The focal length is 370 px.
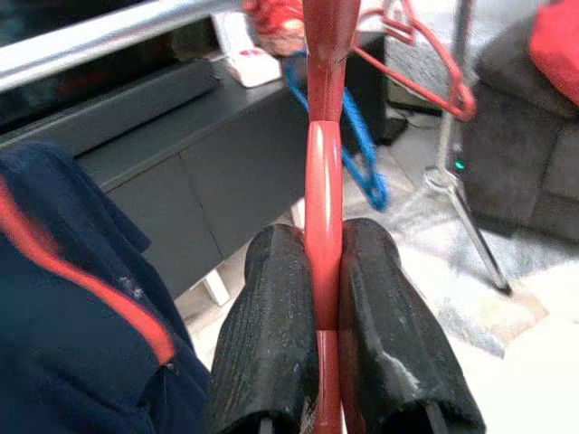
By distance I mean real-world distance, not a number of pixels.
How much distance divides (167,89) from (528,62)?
82.2 centimetres

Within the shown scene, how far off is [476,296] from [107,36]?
1.041 m

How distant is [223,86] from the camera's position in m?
0.978

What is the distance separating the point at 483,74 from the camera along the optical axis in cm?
90.3

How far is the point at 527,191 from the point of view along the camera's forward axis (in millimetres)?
990

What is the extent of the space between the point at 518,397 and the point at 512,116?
65.5 cm

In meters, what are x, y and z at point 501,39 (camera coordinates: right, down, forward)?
(0.479, -0.412, 0.854)

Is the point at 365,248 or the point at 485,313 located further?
the point at 485,313

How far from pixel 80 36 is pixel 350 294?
270 millimetres

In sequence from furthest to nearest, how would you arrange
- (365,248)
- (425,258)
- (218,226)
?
(425,258) → (218,226) → (365,248)

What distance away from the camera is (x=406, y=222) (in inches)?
50.15

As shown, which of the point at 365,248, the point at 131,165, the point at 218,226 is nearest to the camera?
the point at 365,248

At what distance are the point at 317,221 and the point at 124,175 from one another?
721 mm

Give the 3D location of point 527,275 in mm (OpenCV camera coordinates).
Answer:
(655, 164, 1038)

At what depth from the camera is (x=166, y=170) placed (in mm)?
767

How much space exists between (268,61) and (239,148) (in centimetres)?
25.2

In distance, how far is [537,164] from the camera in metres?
0.928

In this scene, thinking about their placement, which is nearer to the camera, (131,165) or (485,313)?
(131,165)

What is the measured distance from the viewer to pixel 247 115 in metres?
0.858

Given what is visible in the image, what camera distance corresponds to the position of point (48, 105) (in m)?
0.830

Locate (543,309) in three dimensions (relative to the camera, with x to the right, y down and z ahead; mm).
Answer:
(641, 239, 953)

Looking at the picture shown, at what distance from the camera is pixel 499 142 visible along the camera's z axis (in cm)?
96.9

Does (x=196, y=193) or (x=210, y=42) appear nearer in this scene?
(x=196, y=193)
